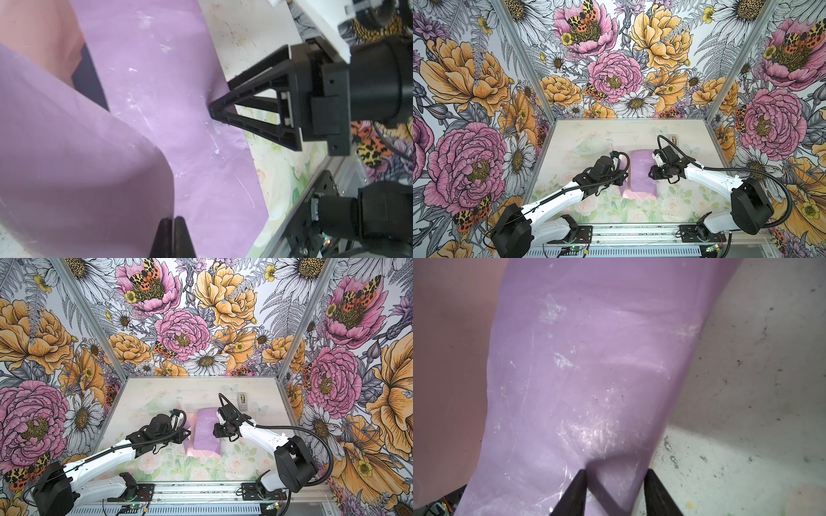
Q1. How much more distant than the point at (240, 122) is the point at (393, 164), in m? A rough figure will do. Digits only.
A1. 0.45

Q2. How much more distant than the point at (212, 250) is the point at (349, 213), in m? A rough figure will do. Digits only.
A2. 0.23

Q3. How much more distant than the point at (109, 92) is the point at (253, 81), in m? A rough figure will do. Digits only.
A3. 0.04

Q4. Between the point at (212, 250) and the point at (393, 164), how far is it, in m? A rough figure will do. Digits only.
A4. 0.67

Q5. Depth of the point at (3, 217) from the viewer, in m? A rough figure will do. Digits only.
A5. 0.15

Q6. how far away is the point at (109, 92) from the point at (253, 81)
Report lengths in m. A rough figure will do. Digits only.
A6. 0.11

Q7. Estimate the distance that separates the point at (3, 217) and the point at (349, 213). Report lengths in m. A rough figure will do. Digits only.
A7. 0.45

